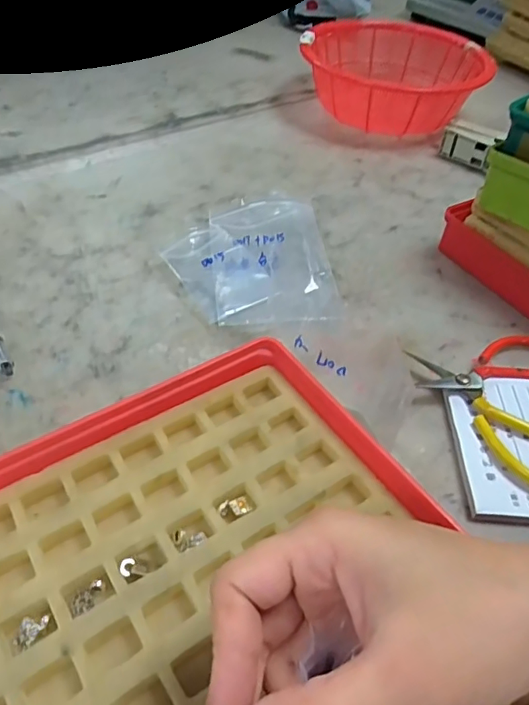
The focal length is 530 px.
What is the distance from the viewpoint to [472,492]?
28.6cm

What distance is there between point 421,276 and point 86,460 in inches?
11.30

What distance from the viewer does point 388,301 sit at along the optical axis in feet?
1.311

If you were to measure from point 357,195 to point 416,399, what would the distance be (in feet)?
0.798

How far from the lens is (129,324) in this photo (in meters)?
0.363

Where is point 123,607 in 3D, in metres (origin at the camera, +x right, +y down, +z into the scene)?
(-0.058, 0.105, 0.221)

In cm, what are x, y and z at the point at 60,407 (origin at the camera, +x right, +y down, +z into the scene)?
(-12.0, 3.2, 31.4)

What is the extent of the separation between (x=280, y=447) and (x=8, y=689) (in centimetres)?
15.2

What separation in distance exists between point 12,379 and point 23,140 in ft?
1.031

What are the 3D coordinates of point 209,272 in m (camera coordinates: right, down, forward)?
(-0.042, -0.061, 0.405)

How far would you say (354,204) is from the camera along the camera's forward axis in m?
0.490

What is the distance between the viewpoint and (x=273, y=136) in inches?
22.42

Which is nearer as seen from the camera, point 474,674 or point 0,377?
point 474,674

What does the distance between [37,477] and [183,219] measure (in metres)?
0.269

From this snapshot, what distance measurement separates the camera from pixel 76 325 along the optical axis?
1.180 ft

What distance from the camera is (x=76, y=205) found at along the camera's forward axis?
45.8cm

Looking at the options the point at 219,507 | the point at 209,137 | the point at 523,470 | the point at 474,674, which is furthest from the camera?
the point at 209,137

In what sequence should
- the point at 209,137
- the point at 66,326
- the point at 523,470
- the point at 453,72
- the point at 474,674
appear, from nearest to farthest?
1. the point at 474,674
2. the point at 523,470
3. the point at 66,326
4. the point at 209,137
5. the point at 453,72

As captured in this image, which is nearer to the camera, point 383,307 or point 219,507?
point 219,507

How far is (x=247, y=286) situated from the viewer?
0.396 m

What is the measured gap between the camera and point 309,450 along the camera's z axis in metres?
0.285

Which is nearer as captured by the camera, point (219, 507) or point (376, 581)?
point (376, 581)

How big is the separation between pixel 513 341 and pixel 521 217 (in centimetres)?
9.1
